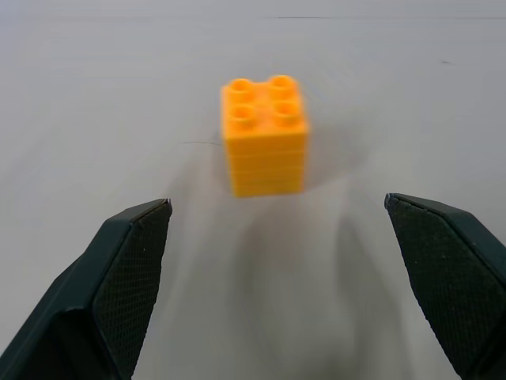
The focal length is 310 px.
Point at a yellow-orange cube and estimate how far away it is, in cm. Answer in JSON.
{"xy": [264, 134], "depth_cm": 11.1}
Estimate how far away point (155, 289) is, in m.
0.08
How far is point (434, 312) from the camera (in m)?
0.07
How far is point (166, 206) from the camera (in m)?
0.10
